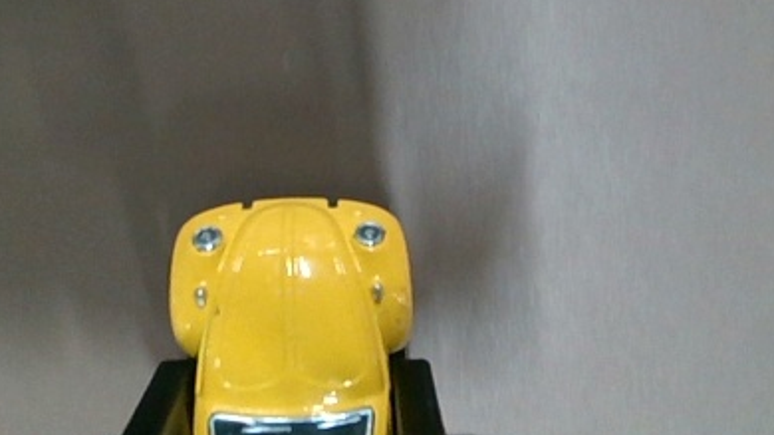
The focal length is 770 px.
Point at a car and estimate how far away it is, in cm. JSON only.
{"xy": [290, 290], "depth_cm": 13.9}
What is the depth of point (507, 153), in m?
0.163
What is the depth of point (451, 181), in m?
0.164
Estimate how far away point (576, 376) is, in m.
0.172
